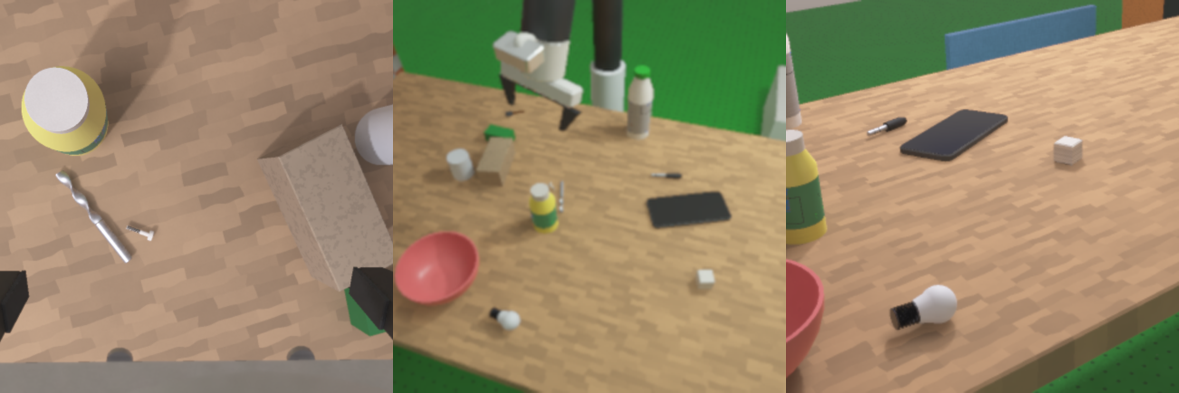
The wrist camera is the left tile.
Question: Next target the bottle: what gripper-frame move gets the fingertips there in inches? Digits only. Use signs: + is right and up and forward.
Answer: (-2.1, 1.6, 3.8)

Question: By how much should the gripper move forward to bring its tips level with the bolt in inches? Digits only.
Answer: 6.6

Question: Does the end effector need a leftward or rightward shift to align with the box near (329,206)?
Answer: right

Question: How far is the drill bit from my fingertips in inches? Digits only.
Answer: 7.1

Question: Along the gripper's forward direction, how far do the fingertips have left to the box near (329,206) in inches? Digits only.
Answer: 5.7

Question: Left/right offset of the bolt with respect to the end effector in inches? Digits only. Count right as positive.
Answer: -0.8

